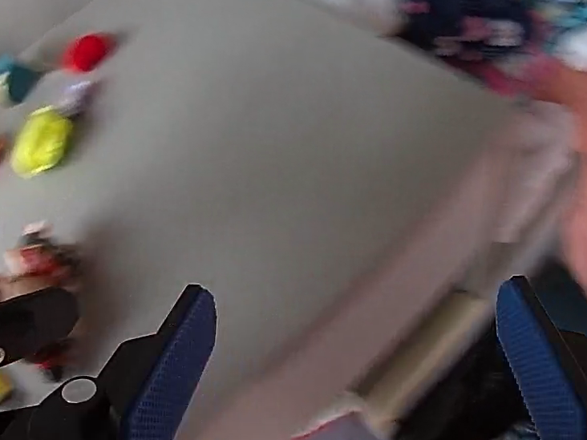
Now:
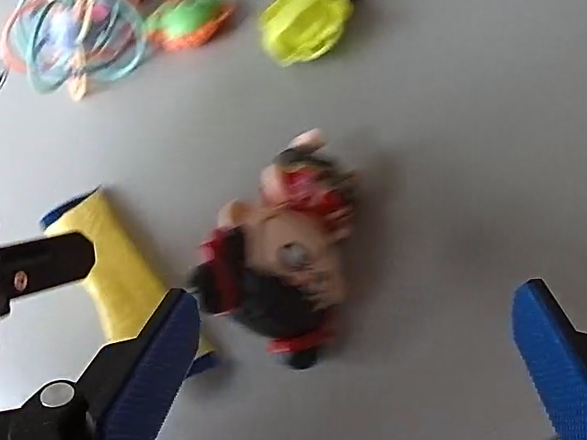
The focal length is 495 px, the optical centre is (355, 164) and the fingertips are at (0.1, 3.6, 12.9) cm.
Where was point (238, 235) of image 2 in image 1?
out of view
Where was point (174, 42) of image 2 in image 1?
out of view
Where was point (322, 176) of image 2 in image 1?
[44, 249]
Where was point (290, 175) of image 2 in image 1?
[23, 252]
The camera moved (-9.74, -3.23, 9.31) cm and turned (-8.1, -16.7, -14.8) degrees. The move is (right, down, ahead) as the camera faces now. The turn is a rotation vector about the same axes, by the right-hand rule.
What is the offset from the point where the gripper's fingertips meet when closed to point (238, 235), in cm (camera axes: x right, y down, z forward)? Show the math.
In image 1: out of view, so can't triangulate
Depth by eye ~ 18.3 cm
Right of the camera = (x - centre x) * depth / focal length = (238 - 355) * 18.3 / 495 = -4.3 cm
Down from the camera = (y - centre y) * depth / focal length = (235 - 164) * 18.3 / 495 = 2.6 cm
From the fingertips = (right, down, depth) - fingertips = (-4.3, 2.6, 18.3) - (0.1, 3.6, 12.9) = (-4.4, -1.0, 5.4) cm
Between the fingers? no
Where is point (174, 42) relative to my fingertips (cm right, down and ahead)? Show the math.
In image 1: out of view, so can't triangulate
Depth by eye ~ 32.8 cm
Right of the camera ~ -12.8 cm
Down from the camera ~ -8.7 cm
From the fingertips = (right, down, depth) - fingertips = (-12.8, -8.7, 32.8) - (0.1, 3.6, 12.9) = (-12.9, -12.3, 19.9) cm
Between the fingers? no
